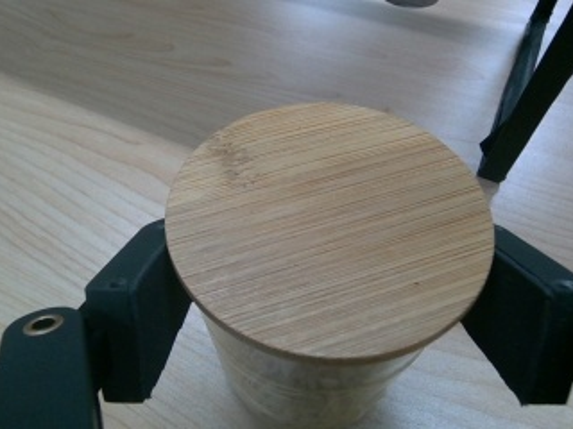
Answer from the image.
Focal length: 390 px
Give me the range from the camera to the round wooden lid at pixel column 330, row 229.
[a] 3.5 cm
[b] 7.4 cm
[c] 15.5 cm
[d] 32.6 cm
b
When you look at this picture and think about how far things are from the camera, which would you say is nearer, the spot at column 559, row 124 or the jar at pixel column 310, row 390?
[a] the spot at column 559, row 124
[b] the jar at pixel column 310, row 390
b
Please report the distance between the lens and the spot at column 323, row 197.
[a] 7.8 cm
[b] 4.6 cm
a
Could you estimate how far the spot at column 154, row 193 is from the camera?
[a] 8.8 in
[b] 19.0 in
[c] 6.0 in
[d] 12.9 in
a
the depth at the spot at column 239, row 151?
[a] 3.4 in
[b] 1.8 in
a
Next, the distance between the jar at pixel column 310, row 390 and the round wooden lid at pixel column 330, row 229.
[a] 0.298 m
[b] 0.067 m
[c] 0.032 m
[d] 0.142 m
c
